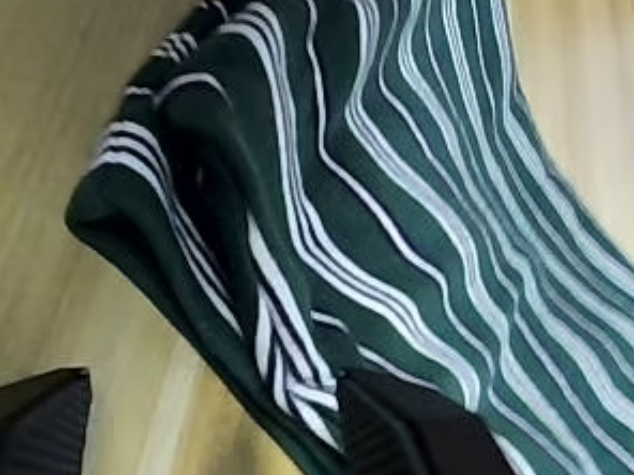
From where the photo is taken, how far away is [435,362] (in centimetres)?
17.7

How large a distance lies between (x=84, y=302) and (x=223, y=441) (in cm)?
3.9

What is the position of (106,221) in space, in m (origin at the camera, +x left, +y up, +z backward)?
(0.039, 0.003, -0.119)

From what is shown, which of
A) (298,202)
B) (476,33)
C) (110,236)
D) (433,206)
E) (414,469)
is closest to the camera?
(414,469)

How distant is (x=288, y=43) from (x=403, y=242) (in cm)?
5.9

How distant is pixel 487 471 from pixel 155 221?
0.253ft

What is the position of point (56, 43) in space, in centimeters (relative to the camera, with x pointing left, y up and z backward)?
(5.0, 3.7, -12.4)

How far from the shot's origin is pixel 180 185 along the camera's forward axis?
0.128m

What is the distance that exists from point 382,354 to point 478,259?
6.7cm

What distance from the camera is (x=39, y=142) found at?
0.375ft

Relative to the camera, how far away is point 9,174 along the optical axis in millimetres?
108

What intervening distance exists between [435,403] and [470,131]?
17.7cm

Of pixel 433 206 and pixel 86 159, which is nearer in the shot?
pixel 86 159

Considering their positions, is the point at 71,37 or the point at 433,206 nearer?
the point at 71,37

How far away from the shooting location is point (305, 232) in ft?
0.502

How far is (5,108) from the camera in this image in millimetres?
112

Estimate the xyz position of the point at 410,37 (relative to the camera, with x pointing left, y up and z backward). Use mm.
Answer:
(-27, 60, -214)

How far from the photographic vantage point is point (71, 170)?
117mm

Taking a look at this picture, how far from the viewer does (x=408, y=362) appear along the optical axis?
0.169m

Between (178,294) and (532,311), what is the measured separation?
0.529ft

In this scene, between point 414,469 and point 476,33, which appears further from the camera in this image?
point 476,33

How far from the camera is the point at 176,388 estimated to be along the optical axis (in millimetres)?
119

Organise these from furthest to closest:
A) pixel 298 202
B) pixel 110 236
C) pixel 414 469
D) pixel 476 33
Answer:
pixel 476 33 → pixel 298 202 → pixel 110 236 → pixel 414 469
